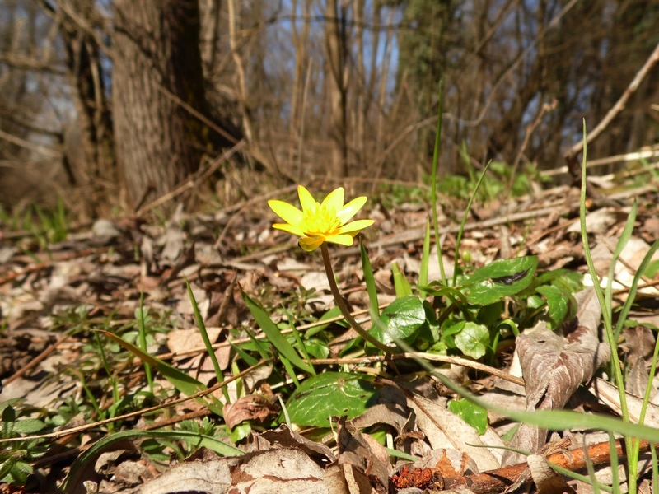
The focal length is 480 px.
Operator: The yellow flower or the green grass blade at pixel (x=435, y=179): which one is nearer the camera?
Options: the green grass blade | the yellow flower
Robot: the yellow flower
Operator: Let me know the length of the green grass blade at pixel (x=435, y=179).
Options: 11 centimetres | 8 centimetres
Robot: 8 centimetres
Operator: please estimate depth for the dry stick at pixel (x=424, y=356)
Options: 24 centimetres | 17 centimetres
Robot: 17 centimetres
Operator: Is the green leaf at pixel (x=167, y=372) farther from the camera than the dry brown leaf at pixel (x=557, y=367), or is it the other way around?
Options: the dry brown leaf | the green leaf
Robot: the green leaf
